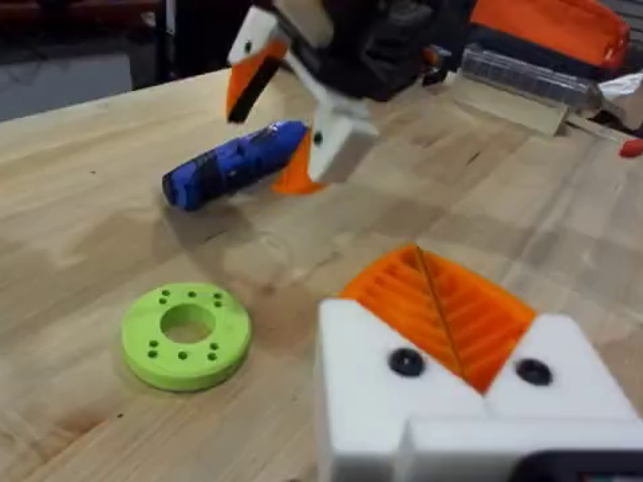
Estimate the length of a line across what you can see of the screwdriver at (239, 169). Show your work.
Actual span ≈ 5.0 cm
Endpoints: (227, 142), (247, 186)
Span in pixels = √((247 - 227)² + (186 - 142)²) = 48 px
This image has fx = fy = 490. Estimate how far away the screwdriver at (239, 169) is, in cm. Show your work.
Distance from the camera = focal length × actual span / span in pixels = 490 × 5.0 / 48 = 51.0 cm
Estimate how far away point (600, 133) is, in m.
0.824
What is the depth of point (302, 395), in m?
0.332
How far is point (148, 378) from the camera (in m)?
0.314
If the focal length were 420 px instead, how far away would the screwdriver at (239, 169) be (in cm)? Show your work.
Distance from the camera = focal length × actual span / span in pixels = 420 × 5.0 / 48 = 43.8 cm
